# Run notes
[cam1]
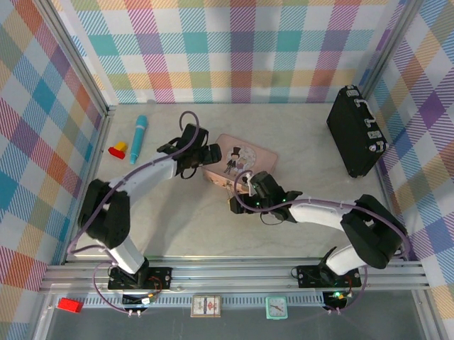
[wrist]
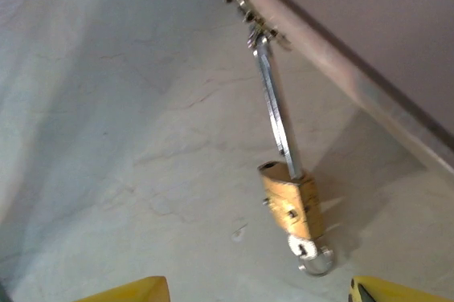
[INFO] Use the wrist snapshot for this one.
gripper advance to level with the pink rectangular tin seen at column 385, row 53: 7.2 cm
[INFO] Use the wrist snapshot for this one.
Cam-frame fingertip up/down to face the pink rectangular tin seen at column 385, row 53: up
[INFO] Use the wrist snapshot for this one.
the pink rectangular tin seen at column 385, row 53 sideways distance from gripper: 5.3 cm to the right
